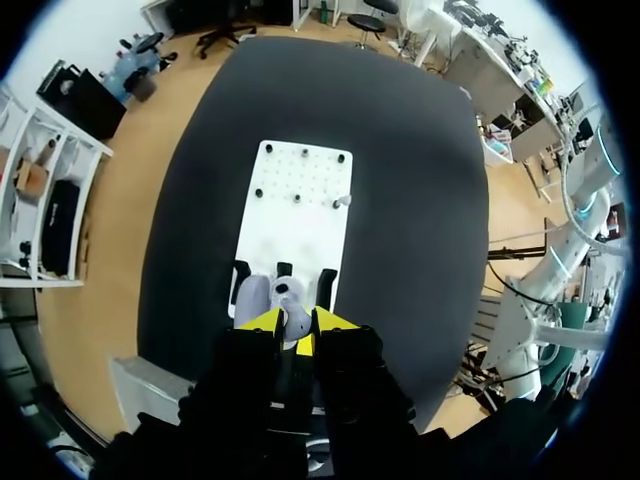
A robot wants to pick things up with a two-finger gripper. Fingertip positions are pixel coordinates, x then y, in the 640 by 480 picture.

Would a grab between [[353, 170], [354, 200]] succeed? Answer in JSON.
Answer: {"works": false, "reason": "finger_hits_object"}

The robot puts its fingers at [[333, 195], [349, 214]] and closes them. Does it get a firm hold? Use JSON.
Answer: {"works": true}

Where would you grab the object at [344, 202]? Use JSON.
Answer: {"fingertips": [[339, 193], [340, 216]]}

